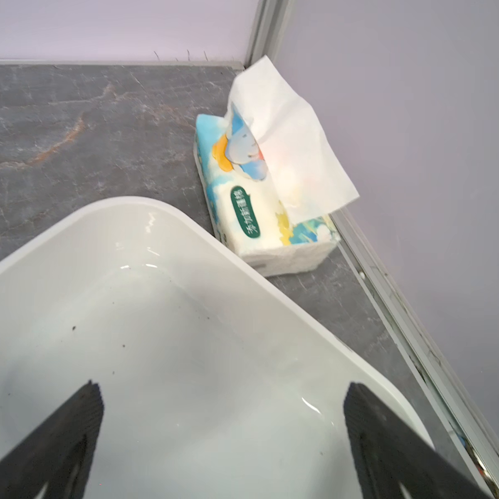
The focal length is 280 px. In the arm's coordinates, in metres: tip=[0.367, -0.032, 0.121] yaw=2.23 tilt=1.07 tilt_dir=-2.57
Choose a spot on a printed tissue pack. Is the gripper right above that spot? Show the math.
Printed tissue pack: pixel (255, 216)
Spot straight below the gripper: (192, 421)
Gap right in the picture ≈ 0.034 m
Gap up in the picture ≈ 0.118 m
Picture right, in the arm's axes = (cos(yaw), sin(yaw)) = (cos(2.23), sin(2.23)) = (-0.612, 0.790)
Picture up, in the arm's axes = (-sin(yaw), cos(yaw)) = (-0.790, -0.612)
Move = gap right × picture right + gap up × picture up = 0.034 × (-0.612, 0.790) + 0.118 × (-0.790, -0.612) = (-0.114, -0.045) m
Target = tip + move = (0.367, -0.032) + (-0.114, -0.045) = (0.253, -0.077) m
Distance to move = √((-0.114)² + (-0.045)²) = 0.123 m
Lined up (within 0.02 m)? 0.123 ≥ 0.02, so no
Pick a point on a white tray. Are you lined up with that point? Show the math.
White tray: pixel (130, 200)
Spot straight below the gripper: (192, 421)
Gap right in the picture ≈ -0.052 m
Gap up in the picture ≈ 0.111 m
Picture right, in the arm's axes = (cos(yaw), sin(yaw)) = (cos(2.23), sin(2.23)) = (-0.612, 0.790)
Picture up, in the arm's axes = (-sin(yaw), cos(yaw)) = (-0.790, -0.612)
Move = gap right × picture right + gap up × picture up = -0.052 × (-0.612, 0.790) + 0.111 × (-0.790, -0.612) = (-0.056, -0.109) m
Target = tip + move = (0.367, -0.032) + (-0.056, -0.109) = (0.311, -0.141) m
Distance to move = √((-0.056)² + (-0.109)²) = 0.123 m
Lined up (within 0.02 m)? 0.123 ≥ 0.02, so no
